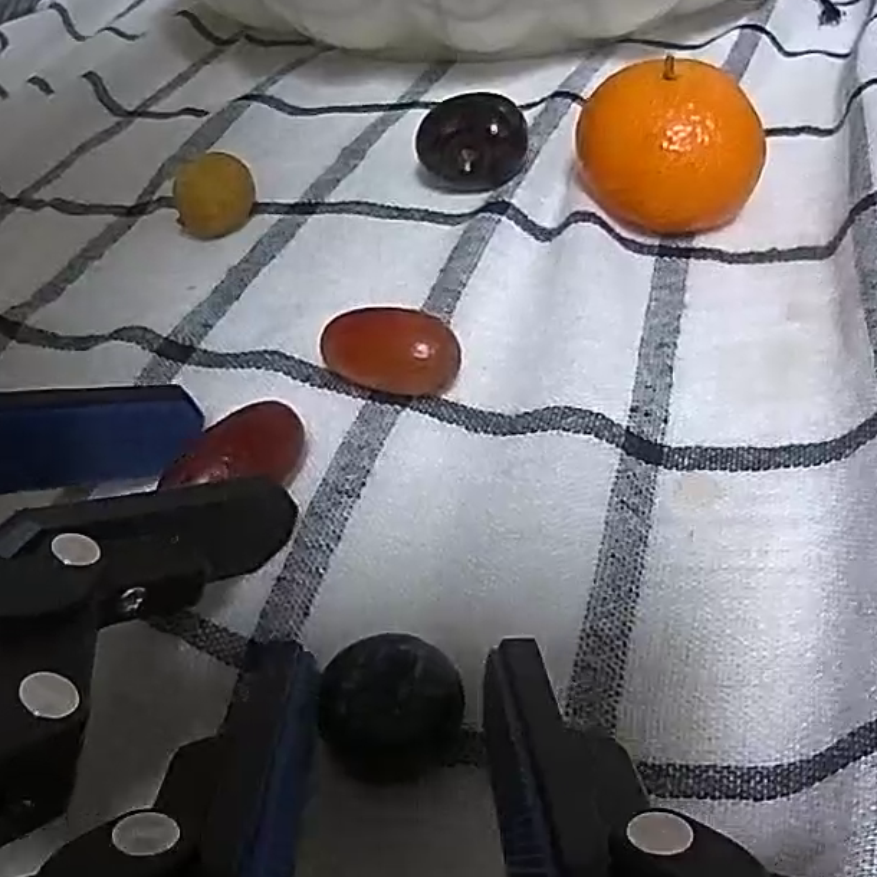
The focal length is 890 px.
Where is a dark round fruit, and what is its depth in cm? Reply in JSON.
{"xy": [388, 693], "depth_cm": 12.1}
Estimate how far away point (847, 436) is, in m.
0.151
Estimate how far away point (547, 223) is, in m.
0.206
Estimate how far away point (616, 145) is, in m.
0.193
